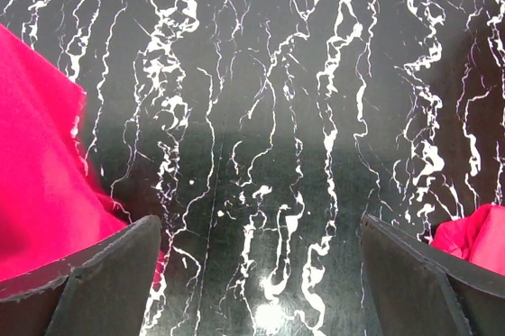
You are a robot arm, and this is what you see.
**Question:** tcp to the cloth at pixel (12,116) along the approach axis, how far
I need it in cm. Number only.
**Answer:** 8.4

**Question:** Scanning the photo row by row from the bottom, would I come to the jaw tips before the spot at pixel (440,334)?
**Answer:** no

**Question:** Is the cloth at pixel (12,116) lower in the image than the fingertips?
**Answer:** no

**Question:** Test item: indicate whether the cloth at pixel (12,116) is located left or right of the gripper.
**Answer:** left

